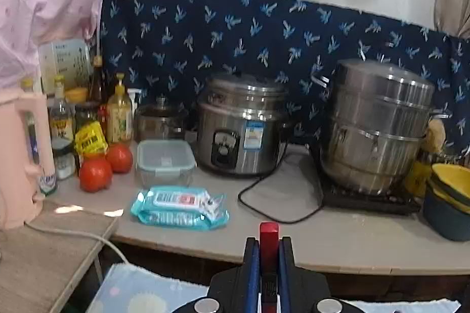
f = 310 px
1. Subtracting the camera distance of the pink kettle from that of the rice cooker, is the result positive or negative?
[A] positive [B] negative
A
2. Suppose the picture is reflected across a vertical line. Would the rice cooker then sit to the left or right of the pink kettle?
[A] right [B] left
B
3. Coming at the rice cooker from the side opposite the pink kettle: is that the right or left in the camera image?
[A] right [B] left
A
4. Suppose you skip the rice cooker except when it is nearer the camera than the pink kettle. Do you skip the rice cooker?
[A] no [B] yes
B
